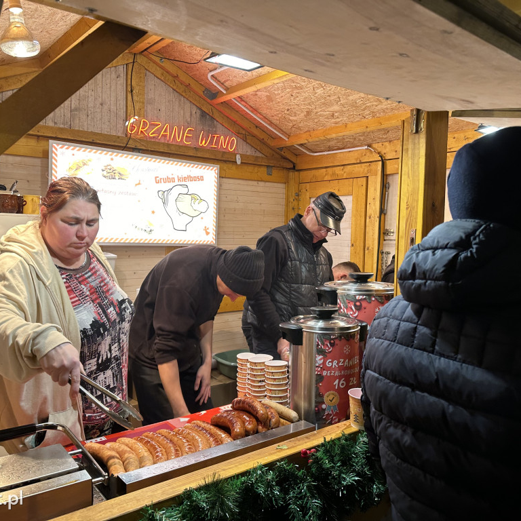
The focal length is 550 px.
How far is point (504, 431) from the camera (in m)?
1.11
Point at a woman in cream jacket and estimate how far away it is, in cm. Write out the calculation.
Position in the image: (51, 319)
Endpoints: (32, 446), (70, 179)
Apparent span = √((70 − 32)² + (446 − 179)²) = 270 px
Real span ≈ 92.0 cm
Depth = focal length × real span ÷ apparent span = 550 × 92.0 ÷ 270 = 187.4 cm
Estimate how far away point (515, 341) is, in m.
1.12
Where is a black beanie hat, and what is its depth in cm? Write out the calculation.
Position in the image: (242, 270)
Endpoints: (230, 250), (255, 292)
Apparent span = √((255 − 230)² + (292 − 250)²) = 49 px
Real span ≈ 21.9 cm
Depth = focal length × real span ÷ apparent span = 550 × 21.9 ÷ 49 = 245.8 cm
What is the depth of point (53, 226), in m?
1.97
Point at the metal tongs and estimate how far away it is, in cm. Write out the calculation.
Position in the image: (106, 408)
Endpoints: (70, 378), (140, 421)
Apparent span = √((140 − 70)² + (421 − 378)²) = 82 px
Real span ≈ 23.7 cm
Depth = focal length × real span ÷ apparent span = 550 × 23.7 ÷ 82 = 159.0 cm
